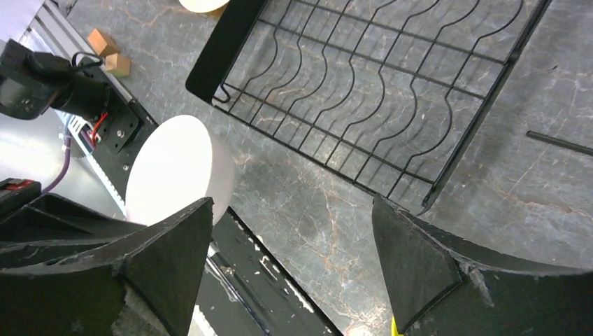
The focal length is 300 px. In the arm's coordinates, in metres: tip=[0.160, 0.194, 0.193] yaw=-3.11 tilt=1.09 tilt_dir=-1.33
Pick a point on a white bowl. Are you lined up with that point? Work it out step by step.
White bowl: pixel (182, 171)
Spot straight below the gripper: (358, 211)
Error right in the picture ≈ -0.134 m
Error up in the picture ≈ 0.033 m
Picture right, in the arm's axes = (cos(yaw), sin(yaw)) = (cos(-3.11), sin(-3.11)) = (-1.000, -0.032)
Picture up, in the arm's axes = (-sin(yaw), cos(yaw)) = (0.032, -1.000)
Move = error right × picture right + error up × picture up = -0.134 × (-1.000, -0.032) + 0.033 × (0.032, -1.000) = (0.135, -0.029) m
Goal = tip + move = (0.160, 0.194) + (0.135, -0.029) = (0.295, 0.165) m
Distance to move = √(0.135² + (-0.029)²) = 0.138 m
Lined up (within 0.02 m)? 0.138 ≥ 0.02, so no
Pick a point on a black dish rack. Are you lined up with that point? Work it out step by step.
Black dish rack: pixel (365, 80)
Spot straight below the gripper: (358, 211)
Error right in the picture ≈ 0.013 m
Error up in the picture ≈ 0.146 m
Picture right, in the arm's axes = (cos(yaw), sin(yaw)) = (cos(-3.11), sin(-3.11)) = (-1.000, -0.032)
Picture up, in the arm's axes = (-sin(yaw), cos(yaw)) = (0.032, -1.000)
Move = error right × picture right + error up × picture up = 0.013 × (-1.000, -0.032) + 0.146 × (0.032, -1.000) = (-0.008, -0.146) m
Goal = tip + move = (0.160, 0.194) + (-0.008, -0.146) = (0.152, 0.048) m
Distance to move = √((-0.008)² + (-0.146)²) = 0.146 m
Lined up (within 0.02 m)? 0.146 ≥ 0.02, so no
